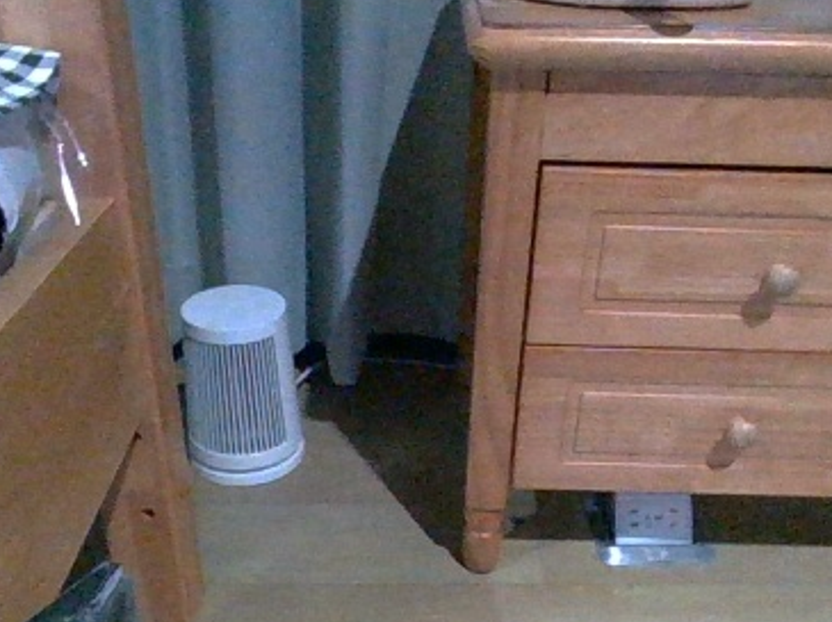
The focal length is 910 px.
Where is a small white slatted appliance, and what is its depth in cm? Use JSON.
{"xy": [245, 429], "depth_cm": 103.4}
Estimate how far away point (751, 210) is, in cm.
69.8
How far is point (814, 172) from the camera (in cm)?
69.5
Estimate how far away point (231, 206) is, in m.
1.067
